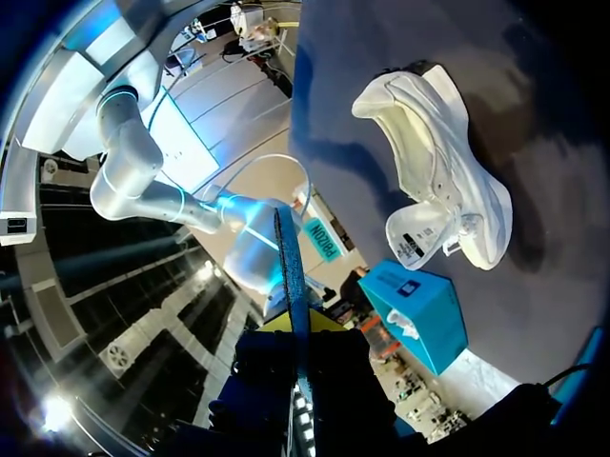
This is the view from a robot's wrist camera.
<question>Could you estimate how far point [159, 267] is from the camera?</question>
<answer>192.2 inches.</answer>
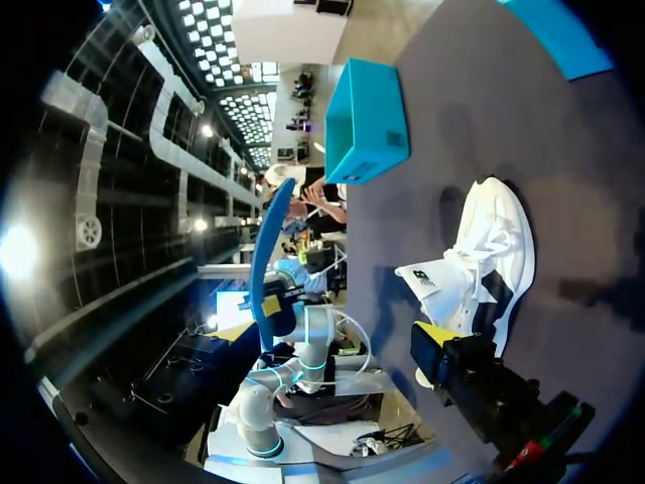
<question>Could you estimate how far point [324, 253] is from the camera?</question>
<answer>109.9 inches.</answer>
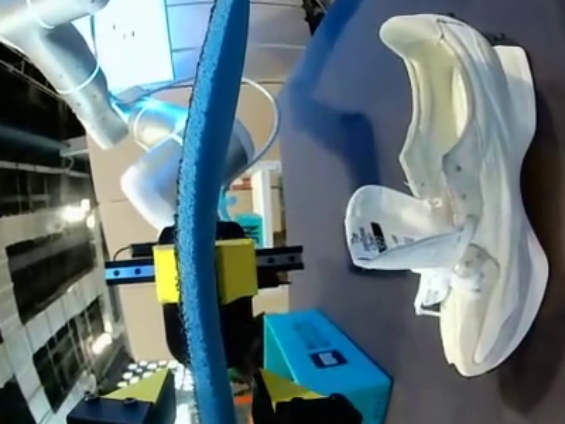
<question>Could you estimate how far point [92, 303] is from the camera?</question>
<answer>238.4 inches.</answer>
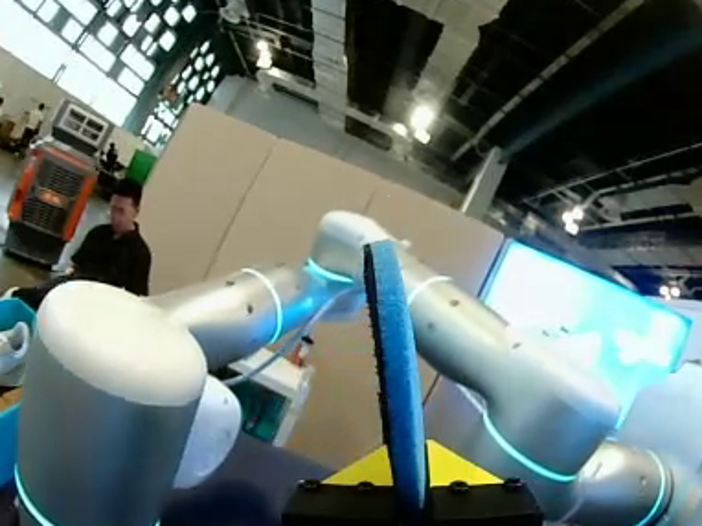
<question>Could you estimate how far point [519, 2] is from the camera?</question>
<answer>146.3 inches.</answer>
